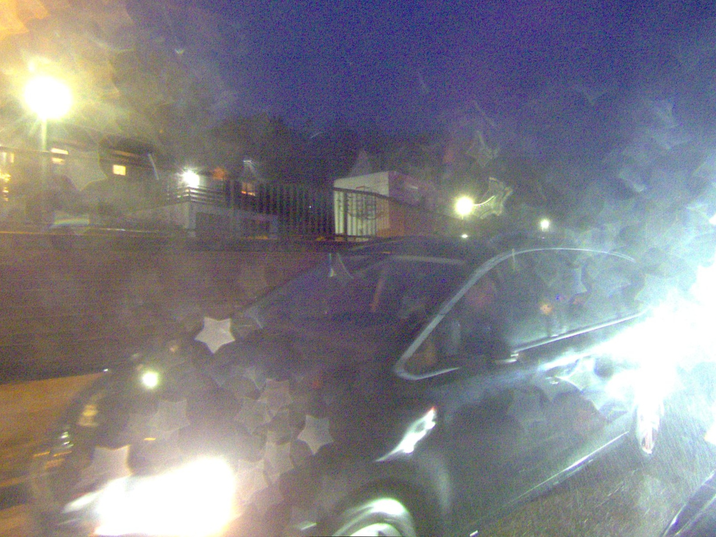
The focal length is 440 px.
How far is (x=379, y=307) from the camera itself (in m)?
3.86

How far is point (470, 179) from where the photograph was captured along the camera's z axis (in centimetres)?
6779

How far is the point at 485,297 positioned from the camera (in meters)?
2.94

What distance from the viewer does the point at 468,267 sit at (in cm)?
227

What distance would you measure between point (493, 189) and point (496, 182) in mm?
1207

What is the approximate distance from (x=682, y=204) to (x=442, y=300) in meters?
27.9

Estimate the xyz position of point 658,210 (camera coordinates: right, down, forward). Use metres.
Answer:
(17.36, -3.20, 25.69)

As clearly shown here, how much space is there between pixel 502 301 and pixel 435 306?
0.64 m

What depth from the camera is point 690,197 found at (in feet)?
80.5

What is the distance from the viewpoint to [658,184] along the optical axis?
29136 mm

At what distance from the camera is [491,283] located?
2915 millimetres

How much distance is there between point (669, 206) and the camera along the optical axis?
25286 mm

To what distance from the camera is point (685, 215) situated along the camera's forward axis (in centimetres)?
2470

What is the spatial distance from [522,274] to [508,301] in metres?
0.21

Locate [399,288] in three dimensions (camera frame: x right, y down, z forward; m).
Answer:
(0.36, 0.17, 3.85)

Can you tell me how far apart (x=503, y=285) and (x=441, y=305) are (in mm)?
636

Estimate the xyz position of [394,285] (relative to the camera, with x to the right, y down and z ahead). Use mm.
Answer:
(314, 144, 3881)

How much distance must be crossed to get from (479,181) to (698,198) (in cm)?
4218
